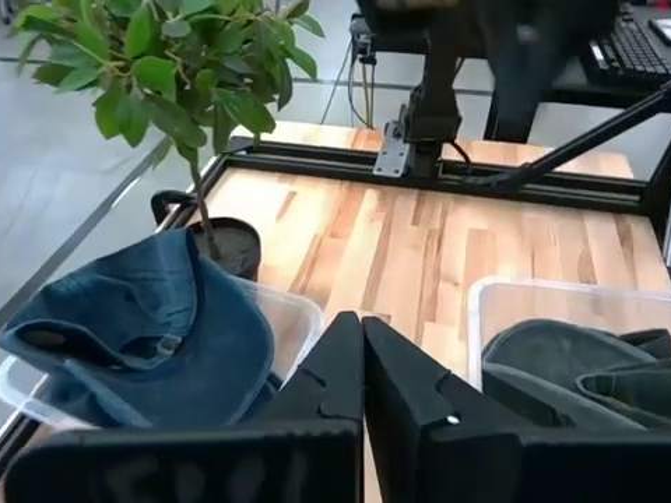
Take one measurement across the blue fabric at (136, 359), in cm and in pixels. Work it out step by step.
Actual size ≈ 17.7 cm
Edge pixels: (73, 413), (233, 279)
Size in pixels = √((233 − 73)² + (413 − 279)²) = 209 px
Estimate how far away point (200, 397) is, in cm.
40.1
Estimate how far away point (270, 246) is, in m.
0.702
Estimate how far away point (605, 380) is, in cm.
41.8
